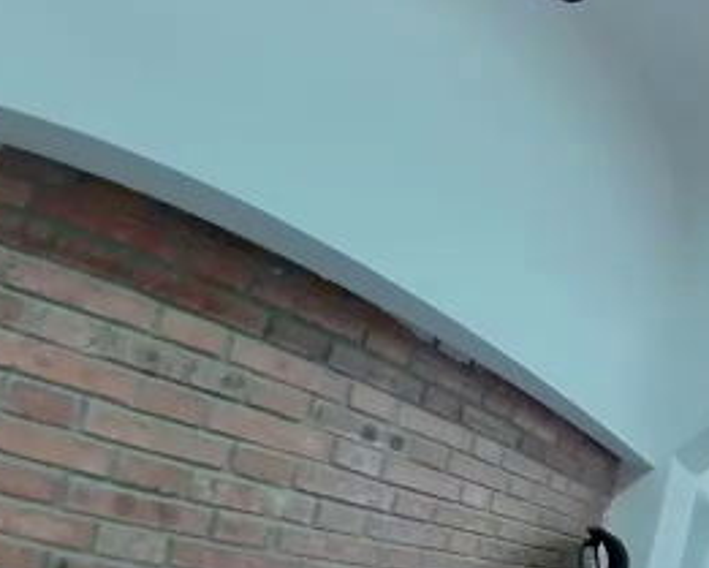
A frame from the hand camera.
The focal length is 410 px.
**Question:** How far is it from point column 650, row 422 over to point column 259, row 490 (cm)?
**Answer:** roughly 132.0 cm

**Question:** Need the camera-distance difference: point column 414, row 400 minus point column 234, row 406. In cm, please.
**Answer:** roughly 20.0 cm

**Question:** Depth-wise, which is further back, point column 579, row 305 or point column 259, row 490?
**Answer:** point column 579, row 305

